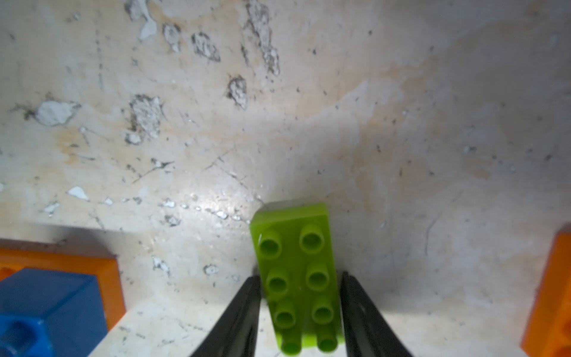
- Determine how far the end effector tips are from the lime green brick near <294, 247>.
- 1.2 in.
